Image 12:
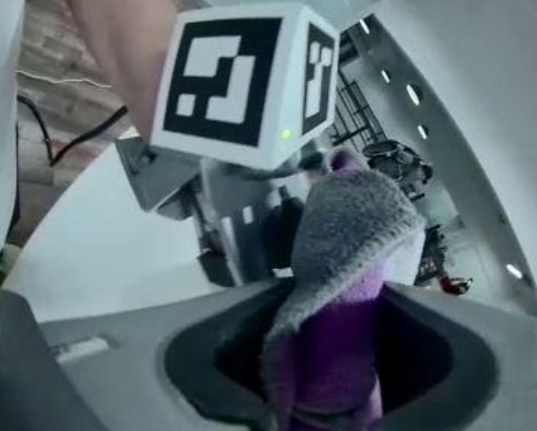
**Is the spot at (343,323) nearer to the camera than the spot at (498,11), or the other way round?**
The spot at (343,323).

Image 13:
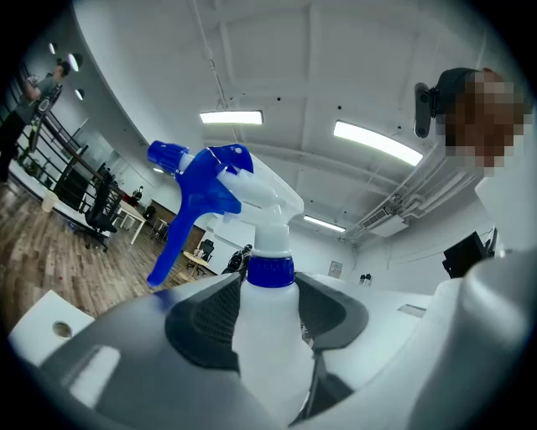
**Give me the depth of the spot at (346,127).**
I'd say 3.6 ft.

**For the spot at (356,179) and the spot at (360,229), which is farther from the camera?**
I think the spot at (360,229).

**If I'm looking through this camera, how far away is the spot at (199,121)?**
Estimated at 8.6 ft.

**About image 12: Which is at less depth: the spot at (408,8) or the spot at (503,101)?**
The spot at (503,101) is closest.

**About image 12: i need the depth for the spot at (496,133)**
6.1 ft or so.

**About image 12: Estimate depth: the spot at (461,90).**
Estimated at 6.8 ft.

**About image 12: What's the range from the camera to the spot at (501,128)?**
About 5.9 ft.

